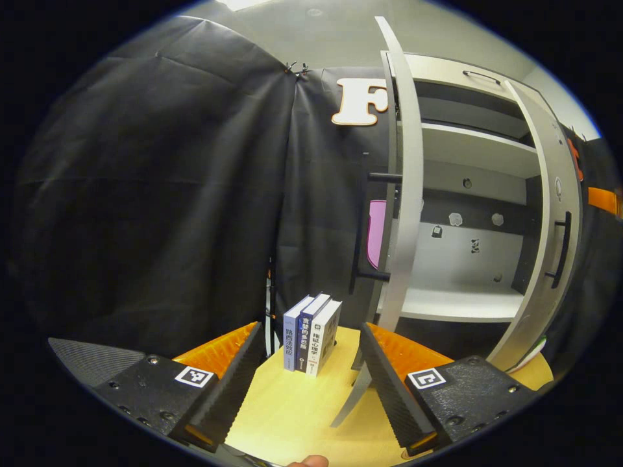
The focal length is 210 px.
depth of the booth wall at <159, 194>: 14.8 inches
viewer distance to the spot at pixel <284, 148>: 28.5 inches
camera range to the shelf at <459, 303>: 14.7 inches
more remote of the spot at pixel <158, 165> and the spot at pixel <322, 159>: the spot at pixel <322, 159>
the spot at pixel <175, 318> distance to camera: 16.2 inches
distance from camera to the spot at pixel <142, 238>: 13.7 inches
